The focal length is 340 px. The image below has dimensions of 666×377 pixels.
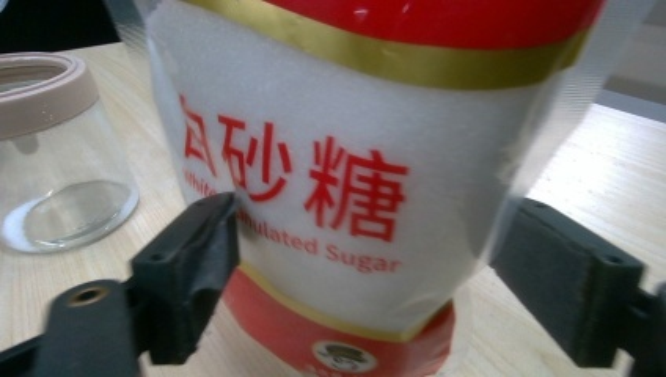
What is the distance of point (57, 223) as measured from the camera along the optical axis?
7.46 inches

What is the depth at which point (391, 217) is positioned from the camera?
0.063 meters

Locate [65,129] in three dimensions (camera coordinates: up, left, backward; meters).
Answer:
(0.030, 0.135, -0.171)

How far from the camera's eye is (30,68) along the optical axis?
7.73 inches

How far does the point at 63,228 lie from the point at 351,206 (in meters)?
0.198

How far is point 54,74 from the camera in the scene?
196mm

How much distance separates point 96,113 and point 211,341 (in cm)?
14.2

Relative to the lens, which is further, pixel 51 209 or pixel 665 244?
pixel 665 244

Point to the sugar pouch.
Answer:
(354,181)

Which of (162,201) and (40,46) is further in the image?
(40,46)

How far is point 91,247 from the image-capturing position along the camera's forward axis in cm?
20.5

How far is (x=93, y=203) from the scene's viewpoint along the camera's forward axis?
7.77 inches

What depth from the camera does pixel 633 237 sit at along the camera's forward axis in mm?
216

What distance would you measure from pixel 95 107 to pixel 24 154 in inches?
1.67

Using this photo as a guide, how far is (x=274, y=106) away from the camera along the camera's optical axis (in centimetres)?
6.3

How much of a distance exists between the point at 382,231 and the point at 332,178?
16 mm

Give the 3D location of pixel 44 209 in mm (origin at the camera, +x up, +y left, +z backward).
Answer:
(-11, 155, -182)

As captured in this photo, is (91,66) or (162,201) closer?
(162,201)
